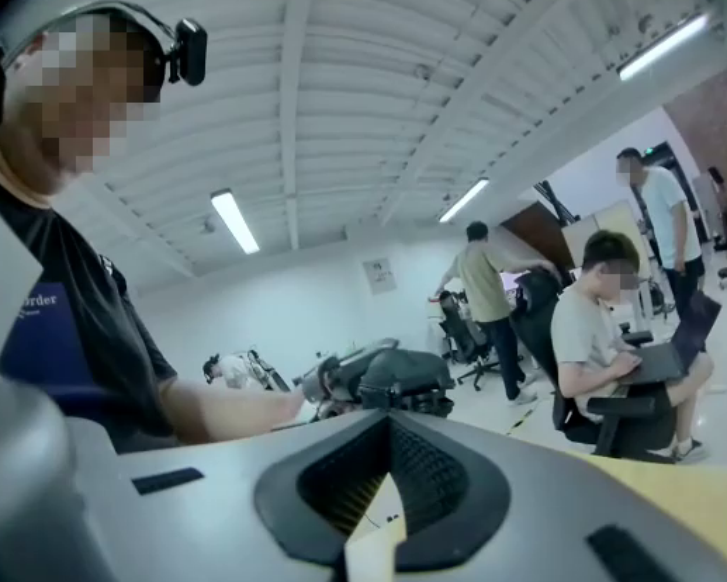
[request] Between pixel (423,158) and pixel (288,249), which is at greater depth? Reply in plain English.
[reply] Pixel (288,249), it's more distant.
[request] Depth reading at pixel (471,329), in feet? Reply in plain English.
[reply] Maybe 7.2 feet.
[request] From the camera, how far is pixel (526,165), in feet? Reply in plain English.
[reply] Close to 8.8 feet.
[request] How much distance separates the camera from pixel (252,346), in feet? Reply in plain English.
[reply] Close to 10.1 feet.
